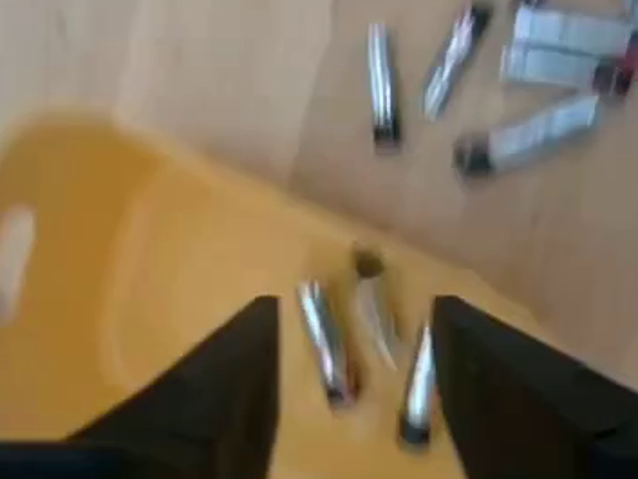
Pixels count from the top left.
- Of the yellow tray at (172, 239) and the silvery Energizer battery at (337, 373), which would the gripper's fingertips have to travel farther to reach?
- the yellow tray
- Name the horizontal direction in the image that the thin silver-and-dark battery at (420, 380) should be moved to align with the gripper.
- left
- Image-space vertical direction of the yellow tray at (172, 239) relative to the thin silver-and-dark battery at (420, 380): up or down?
- up
- Advancing 6 cm: do the gripper fingertips stop short of the thin silver-and-dark battery at (420, 380)? Write 1 for yes and 0 for no.
- 1
